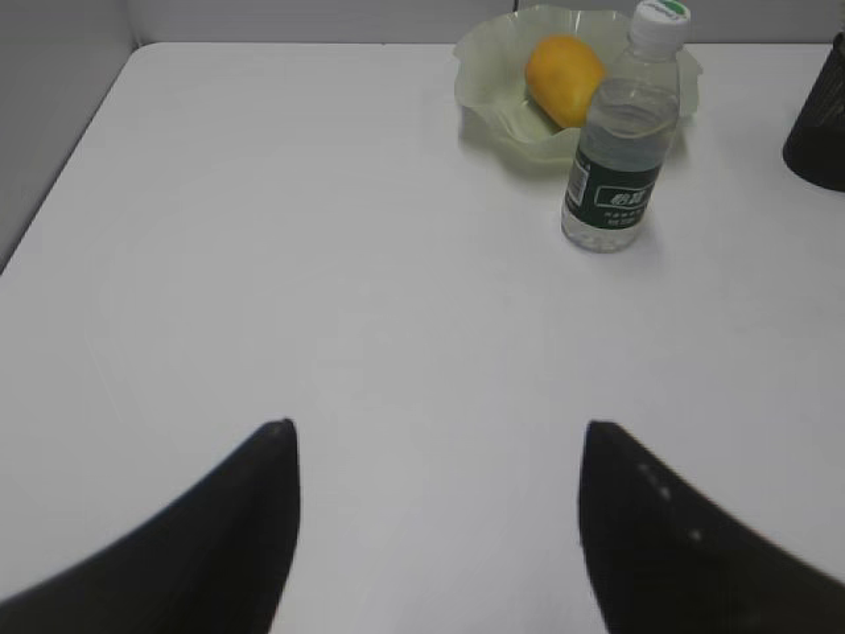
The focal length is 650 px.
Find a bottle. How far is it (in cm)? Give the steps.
Pixel: (631, 118)
Endpoints: (589, 111), (671, 138)
Apparent span = √((671 - 589)² + (138 - 111)²) = 86 px
Physical span ≈ 5.3 cm
Depth = focal length × physical span / apparent span = 650 × 5.3 / 86 = 40.1 cm
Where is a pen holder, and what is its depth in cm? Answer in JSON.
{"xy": [813, 151], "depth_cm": 52.3}
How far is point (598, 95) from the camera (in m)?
0.413
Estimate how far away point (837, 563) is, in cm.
33.1
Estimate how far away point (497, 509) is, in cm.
34.8
